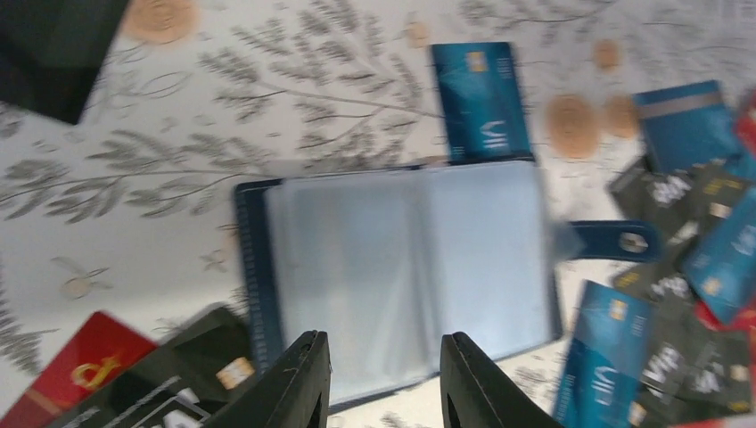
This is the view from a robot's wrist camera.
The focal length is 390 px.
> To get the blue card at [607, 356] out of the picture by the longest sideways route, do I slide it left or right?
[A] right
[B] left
B
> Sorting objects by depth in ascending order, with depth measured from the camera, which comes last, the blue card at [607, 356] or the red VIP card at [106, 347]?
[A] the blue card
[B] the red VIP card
A
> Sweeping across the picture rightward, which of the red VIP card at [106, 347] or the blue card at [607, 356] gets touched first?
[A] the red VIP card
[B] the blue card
A
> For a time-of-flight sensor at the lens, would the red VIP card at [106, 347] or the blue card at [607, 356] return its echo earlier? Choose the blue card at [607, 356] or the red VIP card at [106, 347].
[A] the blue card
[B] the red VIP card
B
